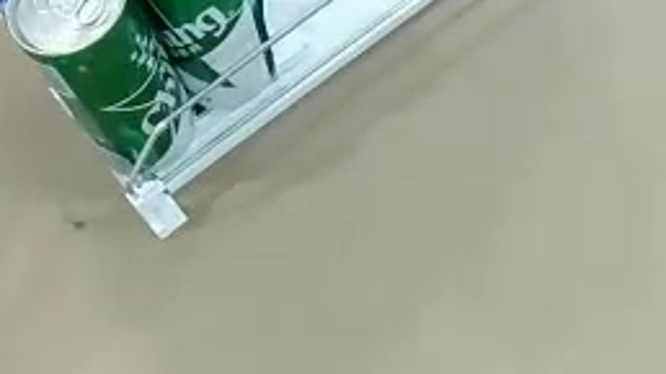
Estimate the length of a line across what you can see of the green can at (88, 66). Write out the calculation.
Actual size ≈ 4.8 cm
Edges: (57, 91), (147, 22)
Size in the image = √((147 − 57)² + (91 − 22)²) = 113 px
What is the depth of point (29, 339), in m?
0.456
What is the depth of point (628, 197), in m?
0.454
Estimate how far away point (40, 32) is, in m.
0.357
